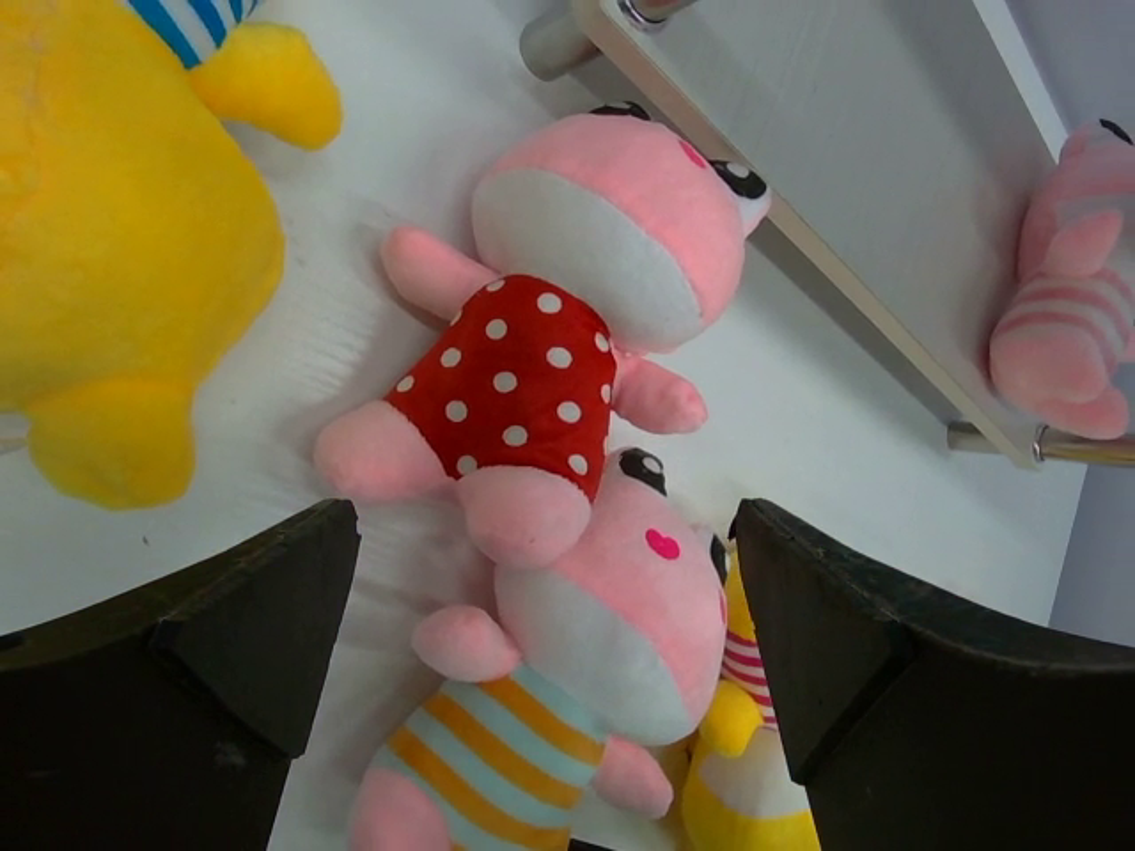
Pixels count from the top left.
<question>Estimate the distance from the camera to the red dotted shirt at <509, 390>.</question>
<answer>9.4 in</answer>
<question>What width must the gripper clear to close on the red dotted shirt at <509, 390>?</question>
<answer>2.9 in</answer>
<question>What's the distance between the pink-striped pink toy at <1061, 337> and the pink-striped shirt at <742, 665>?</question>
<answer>10.3 in</answer>
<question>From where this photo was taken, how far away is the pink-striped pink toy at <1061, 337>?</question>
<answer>15.4 in</answer>
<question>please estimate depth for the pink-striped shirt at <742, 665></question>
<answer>14.0 in</answer>
